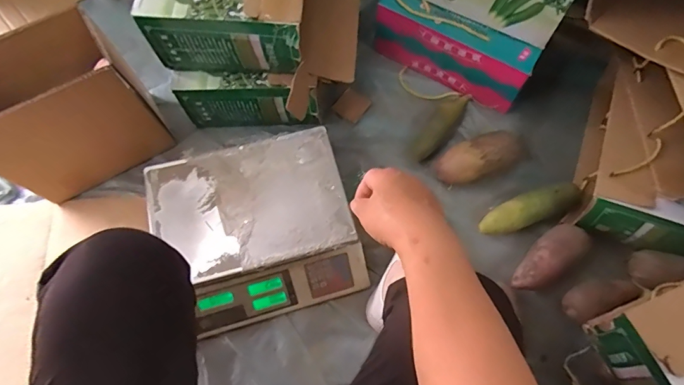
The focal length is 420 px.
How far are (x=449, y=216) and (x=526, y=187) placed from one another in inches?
7.71

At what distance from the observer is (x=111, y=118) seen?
74.3 cm

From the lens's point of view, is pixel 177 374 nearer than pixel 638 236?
Yes

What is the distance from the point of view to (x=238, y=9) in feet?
2.22

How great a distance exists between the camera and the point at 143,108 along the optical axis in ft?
2.56

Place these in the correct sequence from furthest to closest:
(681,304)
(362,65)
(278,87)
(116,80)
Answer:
(362,65) > (278,87) > (116,80) > (681,304)

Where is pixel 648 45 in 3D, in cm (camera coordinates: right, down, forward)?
(51.5, -24.6, 68.4)

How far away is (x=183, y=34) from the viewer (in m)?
0.71

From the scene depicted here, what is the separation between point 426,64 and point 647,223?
53.1cm

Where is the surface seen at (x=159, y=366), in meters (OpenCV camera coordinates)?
(-0.191, 0.182, 0.449)

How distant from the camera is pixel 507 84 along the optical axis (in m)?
0.81

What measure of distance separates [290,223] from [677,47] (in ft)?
2.28

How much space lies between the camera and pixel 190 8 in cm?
67.8

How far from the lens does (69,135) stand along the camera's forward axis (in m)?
0.72

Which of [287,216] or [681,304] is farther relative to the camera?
[287,216]

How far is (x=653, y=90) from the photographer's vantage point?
77.6 cm

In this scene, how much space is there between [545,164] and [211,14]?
73.3cm

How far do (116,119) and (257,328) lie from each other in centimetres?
44.5

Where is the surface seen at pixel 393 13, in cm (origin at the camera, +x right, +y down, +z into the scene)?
(10.6, -37.0, 86.4)

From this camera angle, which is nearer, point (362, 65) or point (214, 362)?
point (214, 362)

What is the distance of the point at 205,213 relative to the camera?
74.0cm

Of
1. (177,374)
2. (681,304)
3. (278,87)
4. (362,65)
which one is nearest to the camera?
(177,374)
